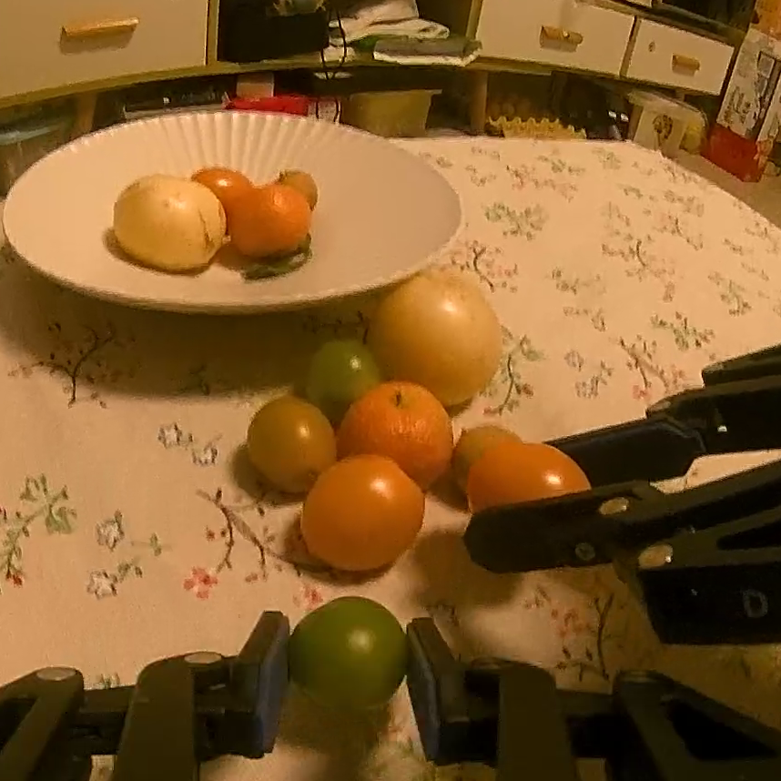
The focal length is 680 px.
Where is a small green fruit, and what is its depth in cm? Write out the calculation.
Position in the image: (347, 652)
Edges: (325, 702), (375, 602)
Span in pixels = sqrt((375 - 325)**2 + (702 - 602)**2) = 112 px
Real span ~ 2.5 cm
Depth = focal length * real span / span in pixels = 680 * 2.5 / 112 = 15.2 cm
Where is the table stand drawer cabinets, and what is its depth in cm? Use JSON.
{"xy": [95, 35], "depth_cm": 83.9}
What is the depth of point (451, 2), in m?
1.089
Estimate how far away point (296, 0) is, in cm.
92.7
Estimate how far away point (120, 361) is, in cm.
25.5
